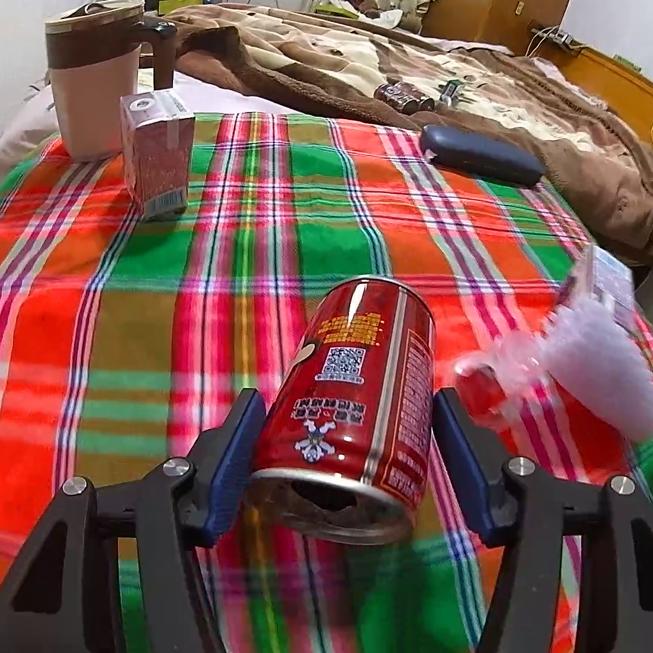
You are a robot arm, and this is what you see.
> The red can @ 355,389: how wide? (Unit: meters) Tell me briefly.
The red can @ 355,389 measures 0.046 meters across.
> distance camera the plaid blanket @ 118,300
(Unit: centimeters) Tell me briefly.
The range from the camera to the plaid blanket @ 118,300 is 15.9 centimeters.
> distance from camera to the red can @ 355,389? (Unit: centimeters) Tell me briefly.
Relative to the camera, the red can @ 355,389 sits at a depth of 9.8 centimeters.
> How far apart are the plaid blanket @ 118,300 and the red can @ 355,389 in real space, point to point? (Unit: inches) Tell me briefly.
distance from the plaid blanket @ 118,300 to the red can @ 355,389 is roughly 5.4 inches
